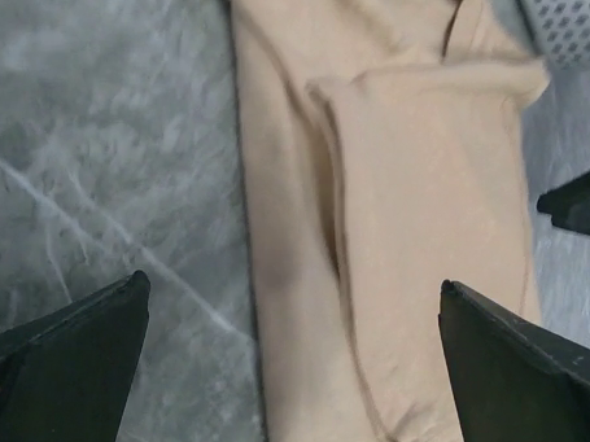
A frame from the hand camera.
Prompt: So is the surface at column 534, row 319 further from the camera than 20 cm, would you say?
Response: yes

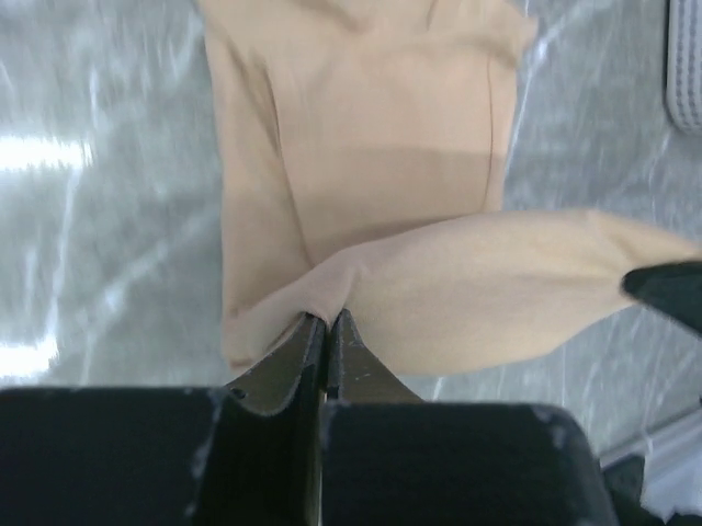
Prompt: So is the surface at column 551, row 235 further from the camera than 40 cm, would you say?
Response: no

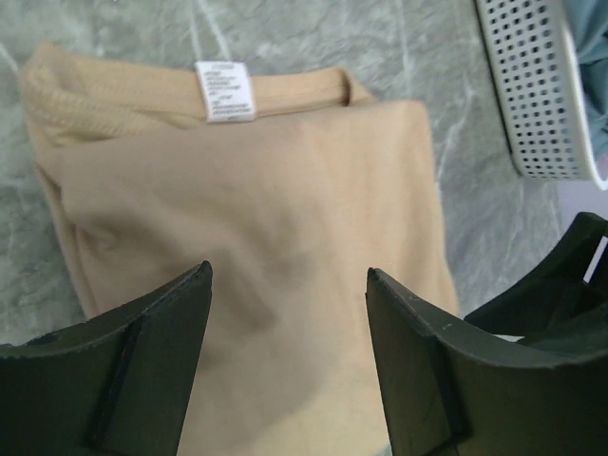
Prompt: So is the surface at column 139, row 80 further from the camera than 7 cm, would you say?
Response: yes

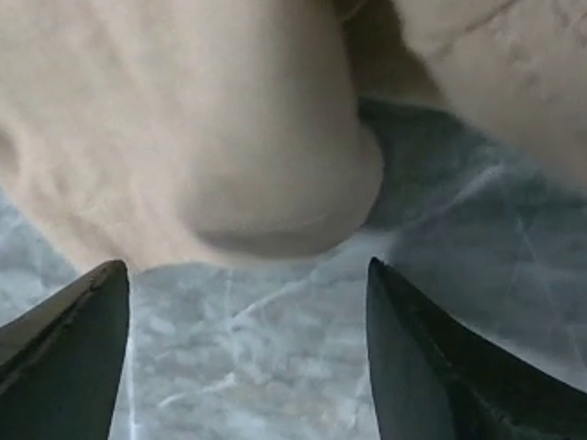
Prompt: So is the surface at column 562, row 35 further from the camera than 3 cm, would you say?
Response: yes

